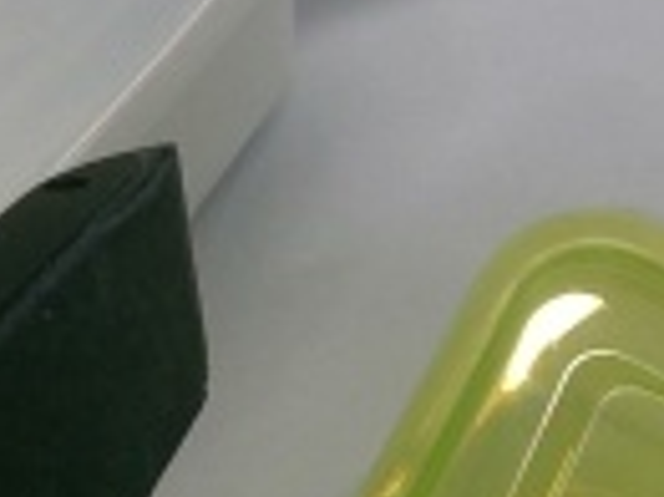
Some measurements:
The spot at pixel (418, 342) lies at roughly 0.217 m from the camera.
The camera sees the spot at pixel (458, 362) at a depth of 0.215 m.
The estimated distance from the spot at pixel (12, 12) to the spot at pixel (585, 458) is 0.125 m.
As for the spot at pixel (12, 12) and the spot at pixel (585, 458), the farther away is the spot at pixel (585, 458).
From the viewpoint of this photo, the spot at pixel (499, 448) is 0.208 m away.
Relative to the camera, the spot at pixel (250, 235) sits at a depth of 0.227 m.
